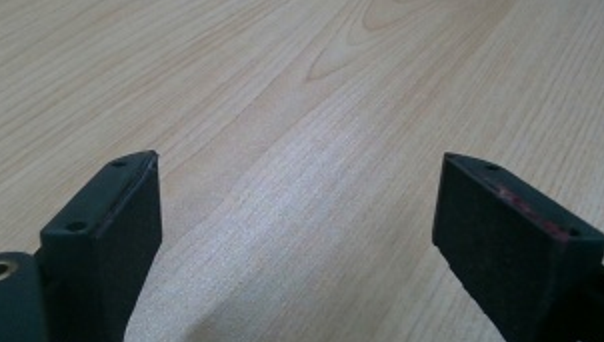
[request] How far from the camera would you say the spot at (103, 231) is? Round it.
[reply] 0.07m
[request] How far is the spot at (263, 39) from me, looking through this camera? Round it.
[reply] 0.20m
[request] Estimate the camera's range to the spot at (569, 133). Round it.
[reply] 0.17m
[request] is the spot at (421, 213) nearer to camera compared to the spot at (453, 91)
Answer yes or no.
[reply] yes
[request] Compute the depth of the spot at (585, 87) in camera coordinates. Round it.
[reply] 0.18m
[request] Estimate the camera's range to the spot at (157, 77). Round it.
[reply] 0.18m
[request] How far off is the spot at (263, 39) from the spot at (453, 91)? Round it.
[reply] 0.09m
